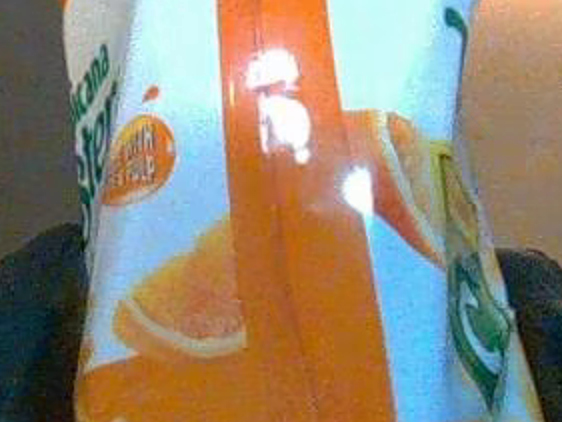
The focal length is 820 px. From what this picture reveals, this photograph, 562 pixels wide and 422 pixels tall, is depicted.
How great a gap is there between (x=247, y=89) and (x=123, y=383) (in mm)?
26

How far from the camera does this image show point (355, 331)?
63 mm

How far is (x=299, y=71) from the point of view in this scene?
0.226ft

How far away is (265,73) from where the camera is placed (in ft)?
0.225

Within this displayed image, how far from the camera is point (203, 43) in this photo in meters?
0.071

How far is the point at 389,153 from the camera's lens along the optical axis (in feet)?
0.223

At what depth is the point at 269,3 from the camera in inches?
2.78

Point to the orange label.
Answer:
(283, 267)

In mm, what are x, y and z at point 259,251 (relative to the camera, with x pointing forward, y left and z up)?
(65, 2, -3)

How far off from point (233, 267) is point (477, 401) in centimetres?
2.2

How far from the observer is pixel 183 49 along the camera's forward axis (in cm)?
7.1

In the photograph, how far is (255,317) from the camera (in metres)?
0.064

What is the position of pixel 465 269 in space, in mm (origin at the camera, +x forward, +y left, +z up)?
(71, -15, -5)

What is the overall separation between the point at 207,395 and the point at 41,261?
1.07 inches

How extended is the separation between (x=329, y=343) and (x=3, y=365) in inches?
1.07
